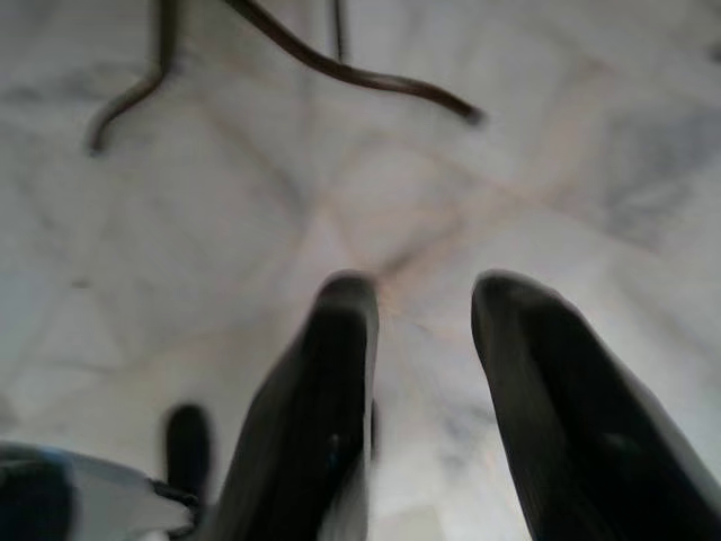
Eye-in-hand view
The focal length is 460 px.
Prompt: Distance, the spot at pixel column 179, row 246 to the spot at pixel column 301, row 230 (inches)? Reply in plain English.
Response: Approximately 8.8 in.

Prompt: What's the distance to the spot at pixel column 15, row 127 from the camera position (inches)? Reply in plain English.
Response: It's about 33.4 in away.

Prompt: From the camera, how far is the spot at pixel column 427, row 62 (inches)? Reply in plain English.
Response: 31.0 in or so.

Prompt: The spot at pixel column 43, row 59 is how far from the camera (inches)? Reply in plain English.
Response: I'd estimate 34.1 in.

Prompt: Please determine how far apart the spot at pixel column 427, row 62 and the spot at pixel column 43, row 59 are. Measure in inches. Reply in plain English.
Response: 28.7 in or so.

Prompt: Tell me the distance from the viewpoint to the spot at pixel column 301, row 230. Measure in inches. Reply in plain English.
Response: It's about 28.9 in away.

